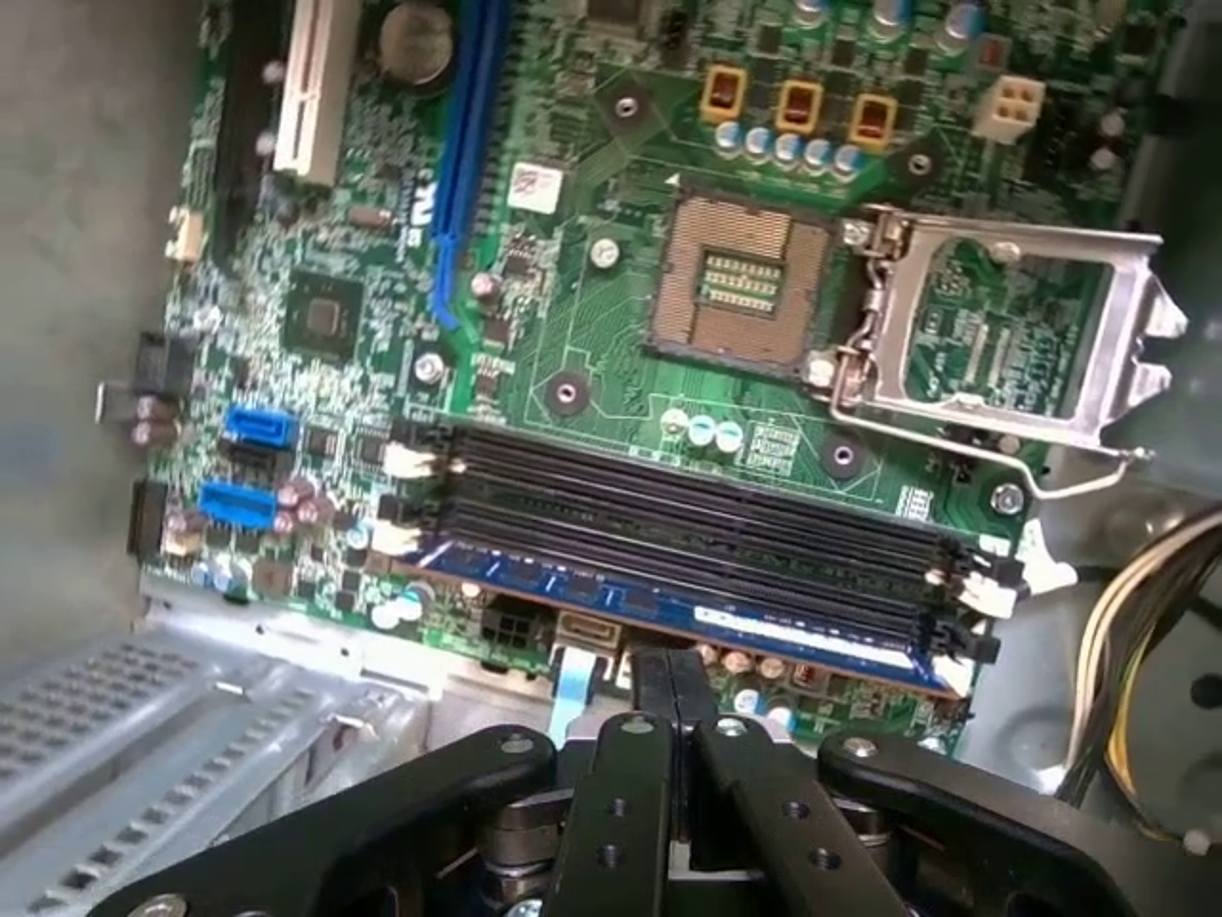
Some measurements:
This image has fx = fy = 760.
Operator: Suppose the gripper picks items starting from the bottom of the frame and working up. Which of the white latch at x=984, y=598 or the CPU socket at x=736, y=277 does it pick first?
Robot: the white latch
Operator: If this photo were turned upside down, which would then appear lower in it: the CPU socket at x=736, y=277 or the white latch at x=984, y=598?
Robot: the CPU socket
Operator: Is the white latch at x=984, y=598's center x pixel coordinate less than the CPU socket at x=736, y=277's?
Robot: no
